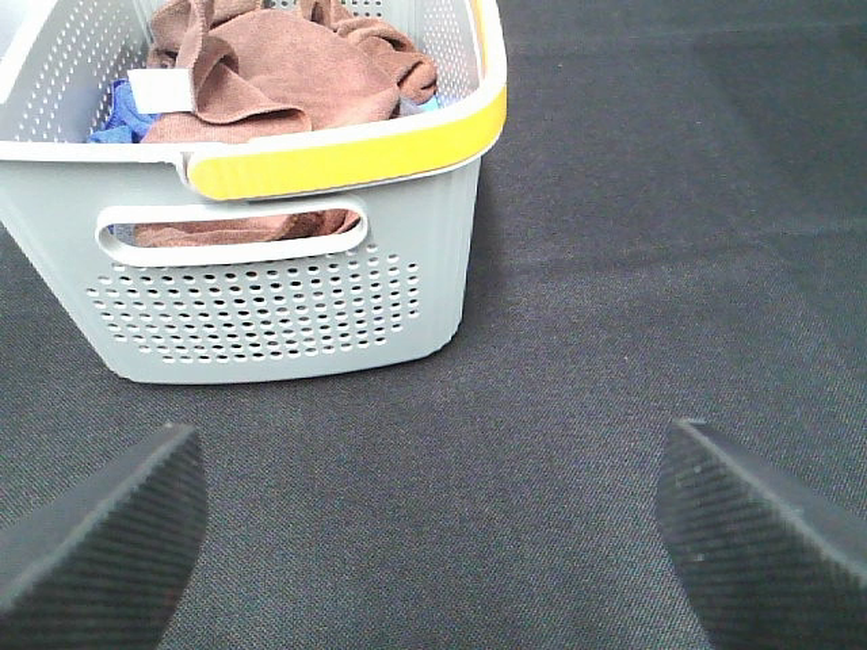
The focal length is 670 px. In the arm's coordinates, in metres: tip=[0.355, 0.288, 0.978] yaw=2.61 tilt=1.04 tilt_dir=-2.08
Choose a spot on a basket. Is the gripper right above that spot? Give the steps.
Basket: at (271, 305)
Going straight down, the gripper lands: below the image
Gap right in the image ≈ -0.086 m
Gap up in the image ≈ 0.166 m
Image right, in the arm's axes = (cos(yaw), sin(yaw)) = (cos(2.61), sin(2.61)) = (-0.862, 0.507)
Image up, in the arm's axes = (-sin(yaw), cos(yaw)) = (-0.507, -0.862)
Move = gap right × image right + gap up × image up = -0.086 × (-0.862, 0.507) + 0.166 × (-0.507, -0.862) = (-0.010, -0.187) m
Target = tip + move = (0.355, 0.288) + (-0.010, -0.187) = (0.345, 0.101) m
Length of the move = √((-0.010)² + (-0.187)²) = 0.187 m
Lined up (within 0.02 m)? 0.187 ≥ 0.02, so no
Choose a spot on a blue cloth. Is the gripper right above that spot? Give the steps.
Blue cloth: at (121, 118)
Going straight down, the gripper lands: below the image
Gap right in the image ≈ -0.218 m
Gap up in the image ≈ 0.343 m
Image right, in the arm's axes = (cos(yaw), sin(yaw)) = (cos(2.61), sin(2.61)) = (-0.862, 0.507)
Image up, in the arm's axes = (-sin(yaw), cos(yaw)) = (-0.507, -0.862)
Move = gap right × image right + gap up × image up = -0.218 × (-0.862, 0.507) + 0.343 × (-0.507, -0.862) = (0.014, -0.406) m
Target = tip + move = (0.355, 0.288) + (0.014, -0.406) = (0.369, -0.118) m
Length of the move = √(0.014² + (-0.406)²) = 0.406 m
Lined up (within 0.02 m)? 0.406 ≥ 0.02, so no
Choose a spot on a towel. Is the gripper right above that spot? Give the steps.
Towel: at (277, 68)
Going straight down, the gripper lands: below the image
Gap right in the image ≈ -0.116 m
Gap up in the image ≈ 0.397 m
Image right, in the arm's axes = (cos(yaw), sin(yaw)) = (cos(2.61), sin(2.61)) = (-0.862, 0.507)
Image up, in the arm's axes = (-sin(yaw), cos(yaw)) = (-0.507, -0.862)
Move = gap right × image right + gap up × image up = -0.116 × (-0.862, 0.507) + 0.397 × (-0.507, -0.862) = (-0.101, -0.401) m
Target = tip + move = (0.355, 0.288) + (-0.101, -0.401) = (0.254, -0.113) m
Length of the move = √((-0.101)² + (-0.401)²) = 0.414 m
Lined up (within 0.02 m)? 0.414 ≥ 0.02, so no
